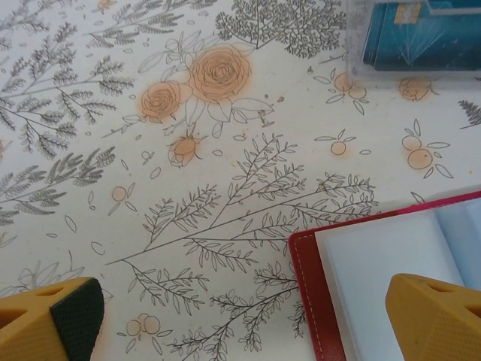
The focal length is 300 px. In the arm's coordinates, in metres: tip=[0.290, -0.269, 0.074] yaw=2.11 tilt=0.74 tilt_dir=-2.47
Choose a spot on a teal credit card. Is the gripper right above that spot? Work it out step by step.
Teal credit card: at (409, 39)
Going straight down, the gripper lands at: (259, 281)
Offset right in the image ~ 0.084 m
Offset up in the image ~ 0.120 m
Image right, in the arm's axes = (cos(yaw), sin(yaw)) = (cos(2.11), sin(2.11)) = (-0.513, 0.858)
Image up, in the arm's axes = (-sin(yaw), cos(yaw)) = (-0.858, -0.513)
Move = offset right * image right + offset up * image up = 0.084 * (-0.513, 0.858) + 0.120 * (-0.858, -0.513) = (-0.146, 0.011) m
Target = tip + move = (0.290, -0.269) + (-0.146, 0.011) = (0.144, -0.258) m
Length of the move = sqrt((-0.146)**2 + 0.011**2) = 0.146 m
Lined up (within 0.02 m)? 0.146 >= 0.02, so no
